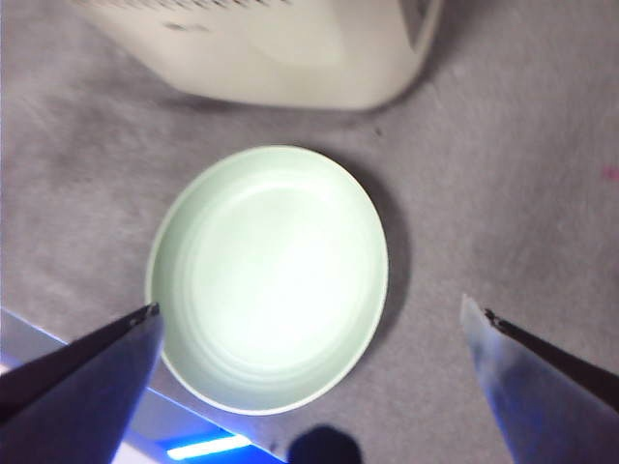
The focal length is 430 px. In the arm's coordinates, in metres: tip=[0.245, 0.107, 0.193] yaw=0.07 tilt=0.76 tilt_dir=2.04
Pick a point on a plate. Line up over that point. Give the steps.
Plate: pixel (267, 271)
Spot straight below the gripper: (406, 348)
Error right in the image ≈ -0.105 m
Error up in the image ≈ 0.059 m
Image right, in the arm's axes = (cos(yaw), sin(yaw)) = (cos(0.07), sin(0.07)) = (0.998, 0.070)
Image up, in the arm's axes = (-sin(yaw), cos(yaw)) = (-0.070, 0.998)
Move = error right × image right + error up × image up = -0.105 × (0.998, 0.070) + 0.059 × (-0.070, 0.998) = (-0.109, 0.052) m
Goal = tip + move = (0.245, 0.107) + (-0.109, 0.052) = (0.136, 0.159) m
Length of the move = √((-0.109)² + 0.052²) = 0.121 m
Already lined up (within 0.02 m)? 0.121 ≥ 0.02, so no
